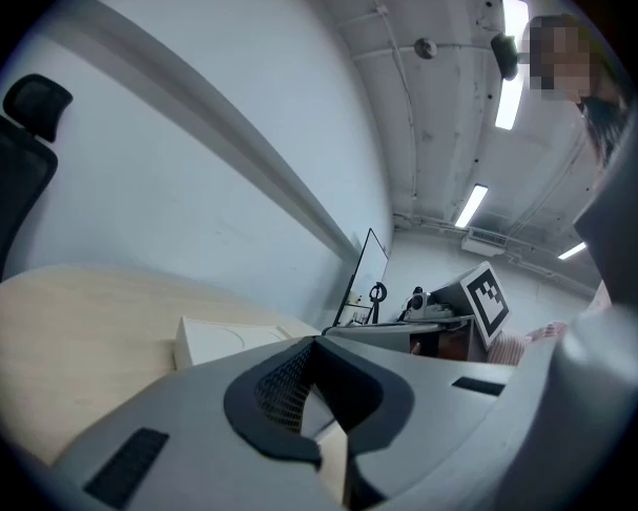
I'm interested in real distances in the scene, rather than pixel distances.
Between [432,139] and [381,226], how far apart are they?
161.0 centimetres

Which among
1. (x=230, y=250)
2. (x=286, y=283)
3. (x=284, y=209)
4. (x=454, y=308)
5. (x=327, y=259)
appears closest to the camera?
(x=454, y=308)

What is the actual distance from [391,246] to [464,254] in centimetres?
189.3

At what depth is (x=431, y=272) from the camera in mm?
3375

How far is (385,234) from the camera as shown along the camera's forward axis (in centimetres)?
309.4

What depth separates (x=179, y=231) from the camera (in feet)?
1.794

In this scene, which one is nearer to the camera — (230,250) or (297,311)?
(230,250)

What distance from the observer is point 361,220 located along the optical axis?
1.786 meters

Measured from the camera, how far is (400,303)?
3.451 meters

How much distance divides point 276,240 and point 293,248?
190 mm

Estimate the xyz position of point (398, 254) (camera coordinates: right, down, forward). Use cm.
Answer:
(205.2, -1.7, 382.7)

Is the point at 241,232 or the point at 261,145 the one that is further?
the point at 241,232

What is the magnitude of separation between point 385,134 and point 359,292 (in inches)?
85.61

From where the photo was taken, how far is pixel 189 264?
0.615 meters

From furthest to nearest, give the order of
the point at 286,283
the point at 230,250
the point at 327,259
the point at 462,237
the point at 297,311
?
the point at 462,237, the point at 327,259, the point at 297,311, the point at 286,283, the point at 230,250

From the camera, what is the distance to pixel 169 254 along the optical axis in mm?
532

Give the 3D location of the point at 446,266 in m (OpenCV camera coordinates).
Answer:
(3.099, 0.262, 3.265)

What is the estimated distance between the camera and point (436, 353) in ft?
0.350

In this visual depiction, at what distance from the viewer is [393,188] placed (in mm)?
2766

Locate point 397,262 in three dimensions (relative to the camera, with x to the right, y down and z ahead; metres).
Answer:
(1.999, 0.171, 3.781)

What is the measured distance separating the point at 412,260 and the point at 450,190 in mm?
1873

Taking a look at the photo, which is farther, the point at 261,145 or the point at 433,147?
the point at 433,147

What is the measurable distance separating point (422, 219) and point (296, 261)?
3.211 meters
